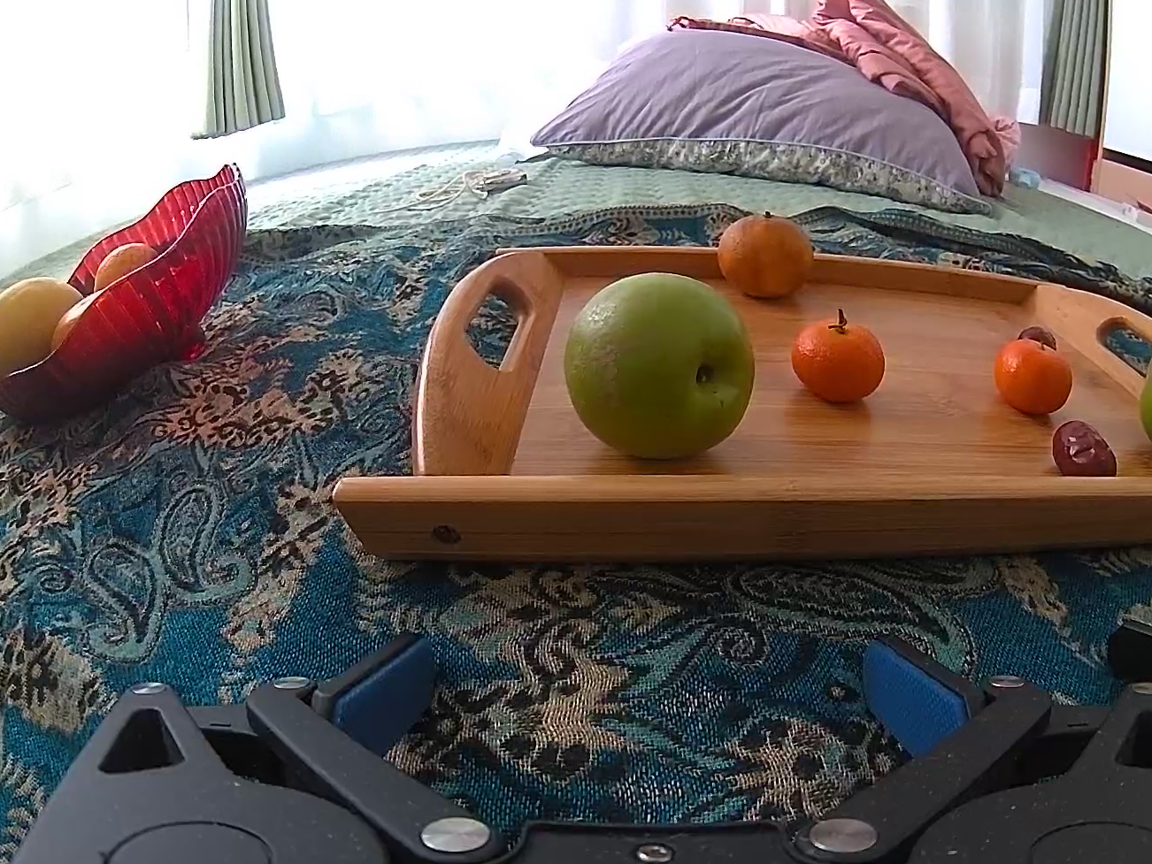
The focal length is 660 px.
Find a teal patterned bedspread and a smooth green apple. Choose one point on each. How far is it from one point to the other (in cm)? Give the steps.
Teal patterned bedspread: pixel (167, 535), depth ≈ 18.3 cm
Smooth green apple: pixel (658, 359), depth ≈ 18.0 cm
Difference across the image ≈ 17.7 cm
Depth difference = 18.3 − 18.0 = 0.3 cm
Straight-line distance = √(difference across the image² + depth difference²) = √(17.7² + 0.3²) = 17.7 cm
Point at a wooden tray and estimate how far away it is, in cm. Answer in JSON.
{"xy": [944, 479], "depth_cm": 16.9}
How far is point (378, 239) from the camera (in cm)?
52.7
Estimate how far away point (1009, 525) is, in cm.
17.3
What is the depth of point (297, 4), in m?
1.15
